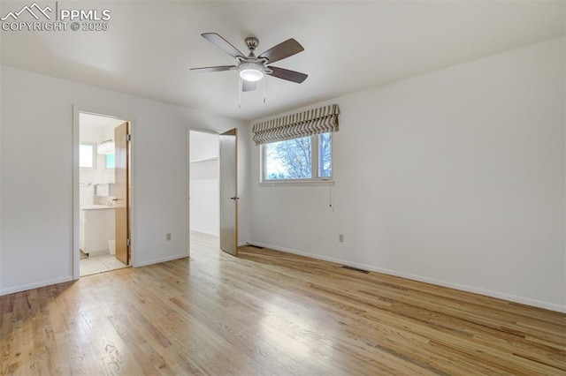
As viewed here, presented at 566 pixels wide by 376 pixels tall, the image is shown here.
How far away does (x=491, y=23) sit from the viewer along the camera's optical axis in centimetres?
216

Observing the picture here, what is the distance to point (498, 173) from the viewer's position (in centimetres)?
269

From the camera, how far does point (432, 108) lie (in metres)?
3.09

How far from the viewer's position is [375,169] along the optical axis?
3578 mm

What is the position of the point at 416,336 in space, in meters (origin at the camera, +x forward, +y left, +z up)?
(2.02, -1.03, -1.16)

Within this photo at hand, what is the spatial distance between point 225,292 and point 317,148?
258 cm

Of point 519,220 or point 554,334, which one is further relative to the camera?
point 519,220

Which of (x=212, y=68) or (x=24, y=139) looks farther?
(x=24, y=139)

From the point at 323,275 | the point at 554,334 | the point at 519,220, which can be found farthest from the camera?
the point at 323,275

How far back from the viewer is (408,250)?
129 inches

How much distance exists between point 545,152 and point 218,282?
12.0 feet

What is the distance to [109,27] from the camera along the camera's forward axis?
2.19 m

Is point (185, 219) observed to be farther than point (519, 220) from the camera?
Yes

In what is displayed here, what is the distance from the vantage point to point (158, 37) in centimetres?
231

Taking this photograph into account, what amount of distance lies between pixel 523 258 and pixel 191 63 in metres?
3.94

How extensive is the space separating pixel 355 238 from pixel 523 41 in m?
2.78

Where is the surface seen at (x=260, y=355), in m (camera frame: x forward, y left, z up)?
(1.80, 0.16, -1.16)

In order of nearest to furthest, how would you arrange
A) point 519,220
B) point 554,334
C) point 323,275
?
point 554,334 < point 519,220 < point 323,275

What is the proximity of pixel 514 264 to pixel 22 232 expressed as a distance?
5270 millimetres

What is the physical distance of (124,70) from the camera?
294 centimetres

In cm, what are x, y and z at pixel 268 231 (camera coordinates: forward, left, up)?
(500, 28, -84)

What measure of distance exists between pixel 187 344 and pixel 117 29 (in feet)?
8.61

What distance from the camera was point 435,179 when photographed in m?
3.08
